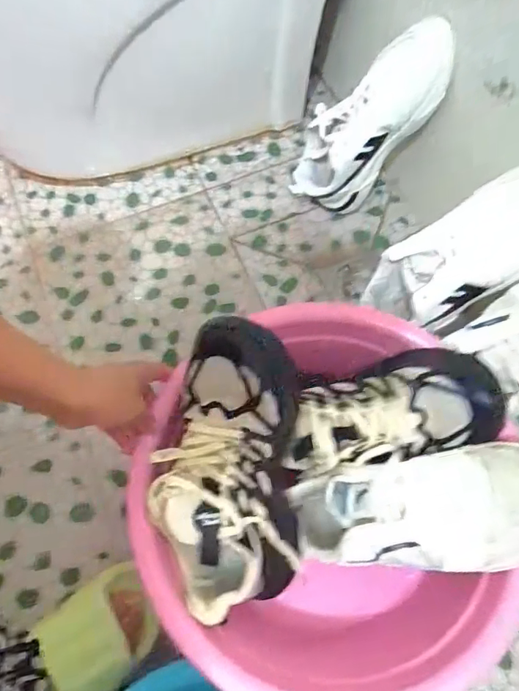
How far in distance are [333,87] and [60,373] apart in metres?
0.79

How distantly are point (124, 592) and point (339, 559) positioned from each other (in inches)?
9.83

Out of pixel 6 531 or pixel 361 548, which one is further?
pixel 6 531

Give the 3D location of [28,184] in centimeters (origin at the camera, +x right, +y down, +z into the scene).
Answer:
(-39.6, -27.7, 84.3)

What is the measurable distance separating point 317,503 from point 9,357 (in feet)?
1.27

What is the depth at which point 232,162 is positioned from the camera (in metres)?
0.87

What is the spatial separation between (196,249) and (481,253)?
1.399ft

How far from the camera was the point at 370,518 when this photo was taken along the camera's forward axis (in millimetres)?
486

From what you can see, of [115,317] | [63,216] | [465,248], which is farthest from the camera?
[63,216]

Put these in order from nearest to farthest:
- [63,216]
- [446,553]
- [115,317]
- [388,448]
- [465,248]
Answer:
[446,553] → [388,448] → [465,248] → [115,317] → [63,216]

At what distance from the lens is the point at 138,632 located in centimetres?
55.4

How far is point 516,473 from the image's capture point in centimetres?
43.8

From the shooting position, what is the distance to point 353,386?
1.793 ft

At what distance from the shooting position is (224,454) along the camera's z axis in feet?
1.47

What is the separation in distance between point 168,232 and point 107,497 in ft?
1.36

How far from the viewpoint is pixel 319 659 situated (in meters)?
0.51

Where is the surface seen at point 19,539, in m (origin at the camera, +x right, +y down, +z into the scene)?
(-0.297, 0.240, 0.620)

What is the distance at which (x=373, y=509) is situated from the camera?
1.607ft

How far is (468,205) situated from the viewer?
1.886ft

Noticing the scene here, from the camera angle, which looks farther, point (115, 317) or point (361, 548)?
point (115, 317)

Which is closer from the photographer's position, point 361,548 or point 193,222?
point 361,548

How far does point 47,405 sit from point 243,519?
194 millimetres

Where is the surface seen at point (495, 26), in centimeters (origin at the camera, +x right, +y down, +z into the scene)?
(37.5, -50.9, 78.4)
